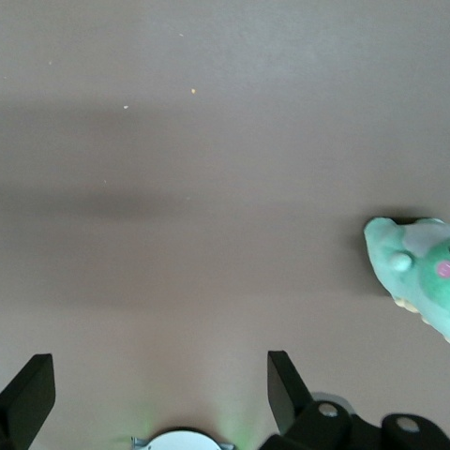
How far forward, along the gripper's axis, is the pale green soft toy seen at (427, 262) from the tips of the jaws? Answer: 209 mm ahead.
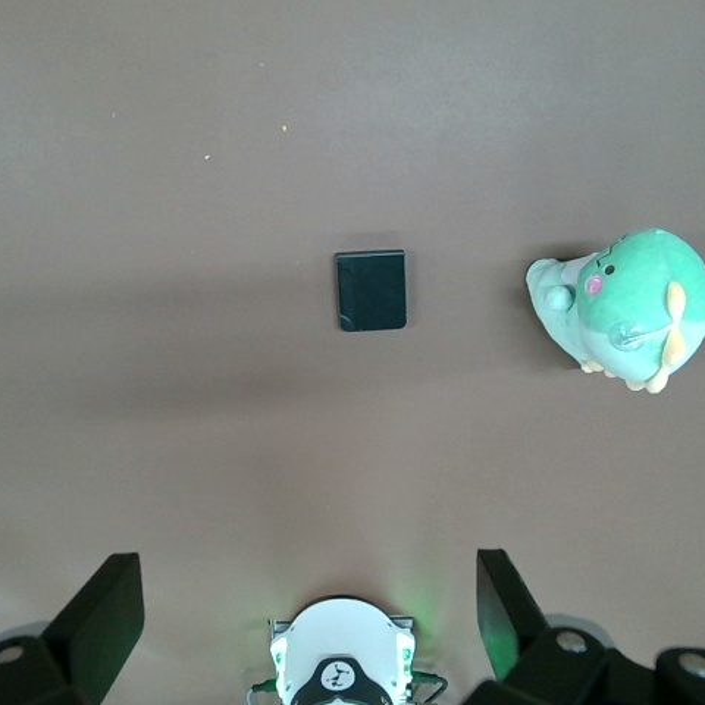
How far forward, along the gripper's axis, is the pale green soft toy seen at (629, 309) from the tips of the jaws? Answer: 283 mm ahead.
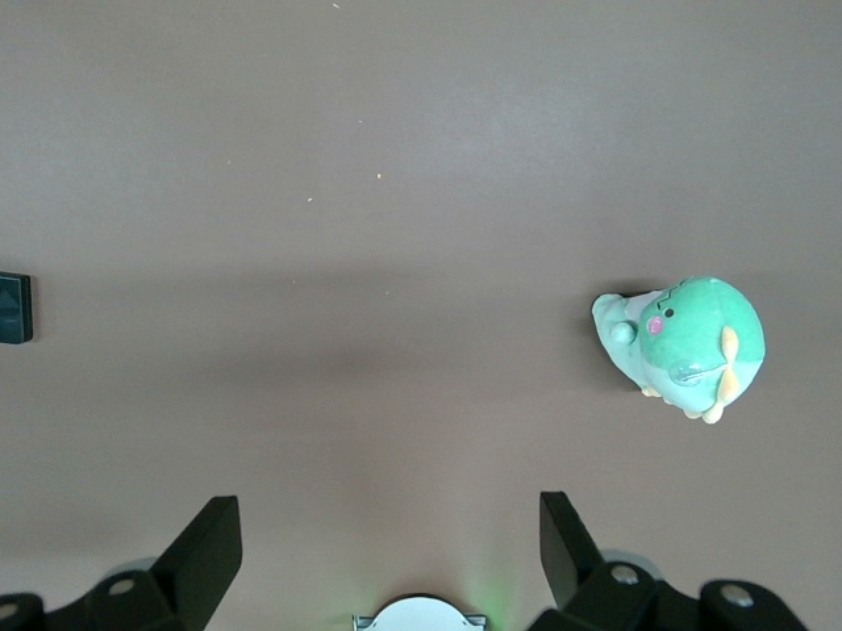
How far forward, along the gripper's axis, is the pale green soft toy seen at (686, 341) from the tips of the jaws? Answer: 275 mm ahead.
